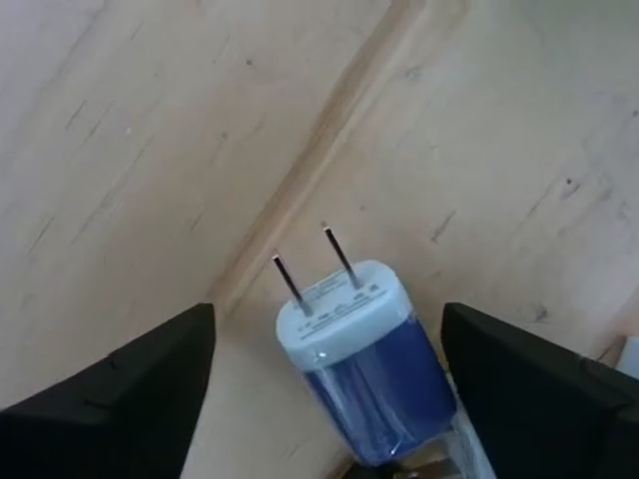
Between the surface at [581, 33] and the surface at [350, 406], the nearer to the camera turns out to be the surface at [350, 406].
The camera is separated from the surface at [4, 323] by 99 millimeters.
The estimated depth of the surface at [216, 206] from the camera is 102 millimeters.
